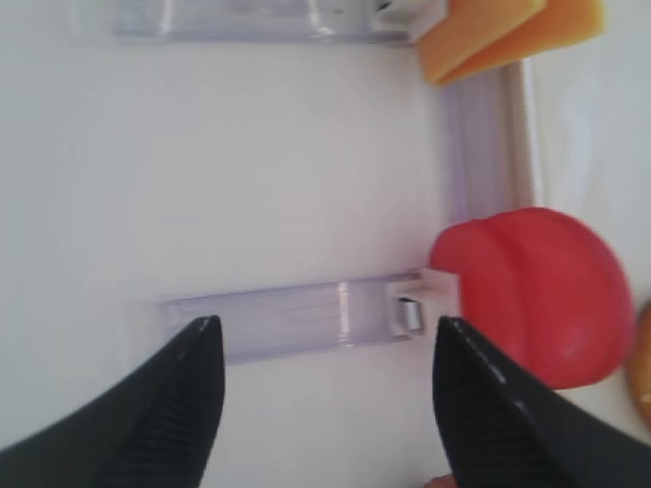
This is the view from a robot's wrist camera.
Q: What is the distance between the camera and the point at pixel [538, 295]?
A: About 20.1 centimeters.
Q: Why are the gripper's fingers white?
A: They aren't white; the gripper's fingers are black.
Q: Give me the range from the camera to the point at pixel [510, 25].
A: About 18.0 centimeters.
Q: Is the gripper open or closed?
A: It's open.
Q: Depth to the surface at [249, 73], please.
A: About 23.5 centimeters.
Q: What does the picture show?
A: A blurry close-up shows dark gripper fingers over a pale surface with clear plastic strips, rounded red objects and orange pieces near the right side.
Q: farther from camera: the surface at [45, 351] than the surface at [194, 469]? Return a boolean.
A: True
